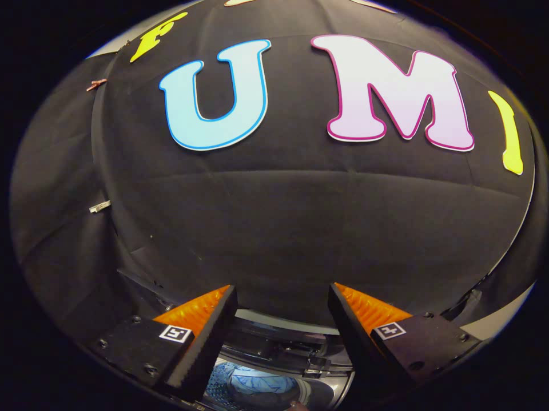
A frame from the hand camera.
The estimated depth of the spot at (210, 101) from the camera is 35.2 cm.
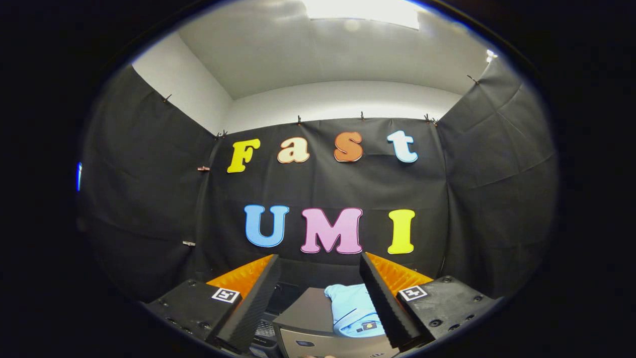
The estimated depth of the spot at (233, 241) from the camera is 95.2 cm.
